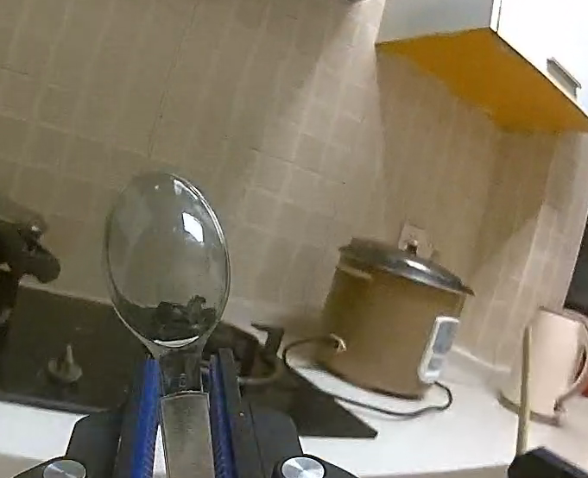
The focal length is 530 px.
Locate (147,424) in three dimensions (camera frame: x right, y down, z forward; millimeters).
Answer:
(-26, 35, 92)

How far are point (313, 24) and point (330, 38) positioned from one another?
0.164ft

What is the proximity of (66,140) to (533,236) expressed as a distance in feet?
3.793

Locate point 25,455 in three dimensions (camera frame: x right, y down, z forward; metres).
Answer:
(-0.207, 0.176, 0.359)

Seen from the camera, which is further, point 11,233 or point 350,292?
point 350,292

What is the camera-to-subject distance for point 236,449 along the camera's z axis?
85 millimetres

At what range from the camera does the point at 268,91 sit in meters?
1.058

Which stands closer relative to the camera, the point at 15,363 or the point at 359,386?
the point at 15,363

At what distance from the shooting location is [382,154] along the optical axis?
4.063ft

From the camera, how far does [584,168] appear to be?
1.393 metres

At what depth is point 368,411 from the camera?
2.585 ft

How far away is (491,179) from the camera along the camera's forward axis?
57.86 inches

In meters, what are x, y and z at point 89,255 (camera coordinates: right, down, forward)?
(-0.376, 0.031, 0.930)

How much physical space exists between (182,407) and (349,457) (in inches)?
21.33

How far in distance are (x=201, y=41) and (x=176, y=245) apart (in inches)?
36.77

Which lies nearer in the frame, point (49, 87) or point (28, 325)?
point (28, 325)

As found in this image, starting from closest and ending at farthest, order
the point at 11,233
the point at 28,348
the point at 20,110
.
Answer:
the point at 11,233
the point at 28,348
the point at 20,110

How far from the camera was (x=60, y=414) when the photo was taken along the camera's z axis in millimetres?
446

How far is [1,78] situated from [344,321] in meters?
0.745

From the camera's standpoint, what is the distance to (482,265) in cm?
144.7

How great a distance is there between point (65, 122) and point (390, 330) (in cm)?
67.7

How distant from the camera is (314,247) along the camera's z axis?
118.5 centimetres

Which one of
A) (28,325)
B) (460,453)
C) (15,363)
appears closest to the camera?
(15,363)
